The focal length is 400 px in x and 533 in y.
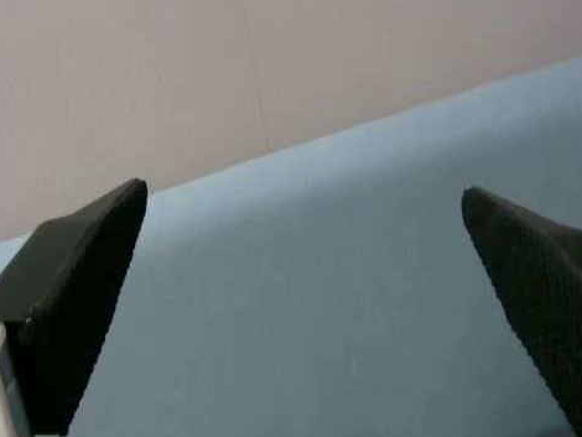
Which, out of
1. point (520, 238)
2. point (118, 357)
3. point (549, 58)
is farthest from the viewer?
point (549, 58)

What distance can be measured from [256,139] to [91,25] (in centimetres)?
26.0

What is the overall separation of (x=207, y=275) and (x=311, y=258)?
13.1 centimetres

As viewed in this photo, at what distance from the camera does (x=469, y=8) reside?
62.8cm

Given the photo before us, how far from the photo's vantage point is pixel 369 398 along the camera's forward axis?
563 millimetres

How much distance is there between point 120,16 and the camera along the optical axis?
20.72 inches

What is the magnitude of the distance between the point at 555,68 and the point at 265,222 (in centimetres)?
44.4

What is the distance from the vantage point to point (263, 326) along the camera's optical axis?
51.3 cm

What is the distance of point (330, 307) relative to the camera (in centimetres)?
52.5

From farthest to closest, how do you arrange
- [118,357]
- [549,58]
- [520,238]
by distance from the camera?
1. [549,58]
2. [118,357]
3. [520,238]

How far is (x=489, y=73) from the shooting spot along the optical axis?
66.1 centimetres

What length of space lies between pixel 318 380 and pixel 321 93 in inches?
12.41

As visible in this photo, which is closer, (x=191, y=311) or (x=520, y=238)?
(x=520, y=238)

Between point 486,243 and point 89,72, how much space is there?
55.9 centimetres

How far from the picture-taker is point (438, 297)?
1.799 ft

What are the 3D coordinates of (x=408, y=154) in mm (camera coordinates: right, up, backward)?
(151, 63, -525)

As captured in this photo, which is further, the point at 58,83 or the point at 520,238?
the point at 58,83

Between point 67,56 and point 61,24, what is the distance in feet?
0.10

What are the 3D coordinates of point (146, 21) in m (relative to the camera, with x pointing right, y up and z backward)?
(-0.201, 0.205, -0.535)

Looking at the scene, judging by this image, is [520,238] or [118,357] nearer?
[520,238]

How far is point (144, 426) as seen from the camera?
512 mm

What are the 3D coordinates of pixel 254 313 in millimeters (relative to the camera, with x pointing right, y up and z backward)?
(-47, -90, -508)

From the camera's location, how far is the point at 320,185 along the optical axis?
1.670 ft
